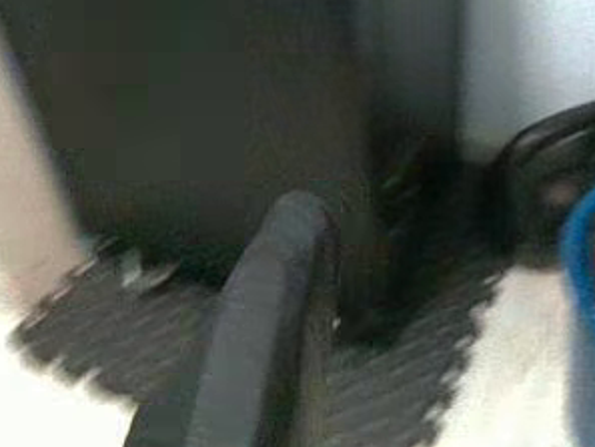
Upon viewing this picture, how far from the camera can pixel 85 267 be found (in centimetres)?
122.8

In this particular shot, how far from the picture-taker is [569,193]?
100.2 centimetres

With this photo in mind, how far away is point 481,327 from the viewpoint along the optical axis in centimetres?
108.7

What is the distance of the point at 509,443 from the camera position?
0.996 m

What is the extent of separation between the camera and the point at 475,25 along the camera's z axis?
104.1 centimetres

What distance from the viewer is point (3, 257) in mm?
1147

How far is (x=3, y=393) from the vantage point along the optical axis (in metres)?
1.116

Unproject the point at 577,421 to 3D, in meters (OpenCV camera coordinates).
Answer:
(0.316, 0.223, 0.904)

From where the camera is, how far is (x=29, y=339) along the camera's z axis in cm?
115.6

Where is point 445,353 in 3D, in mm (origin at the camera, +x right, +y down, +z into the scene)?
(196, 170, 1067)

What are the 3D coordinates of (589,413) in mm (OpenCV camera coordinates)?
(310, 201, 847)

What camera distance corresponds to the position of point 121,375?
3.606ft
